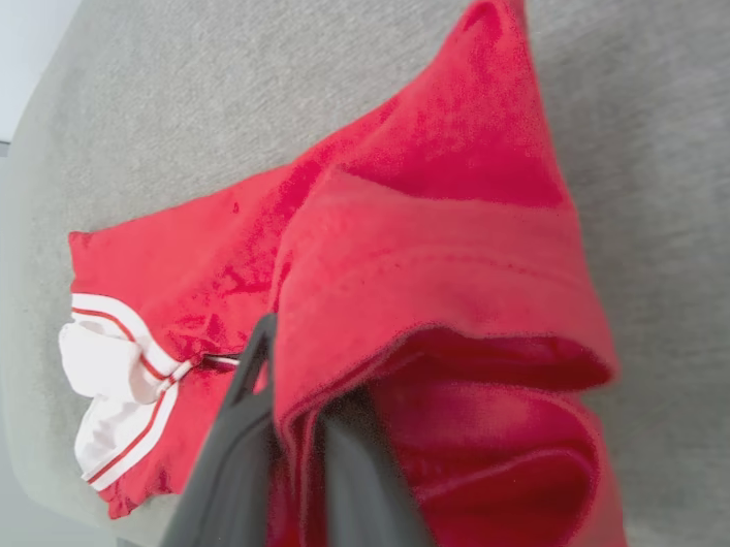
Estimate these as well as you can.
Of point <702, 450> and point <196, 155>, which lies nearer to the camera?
point <702, 450>
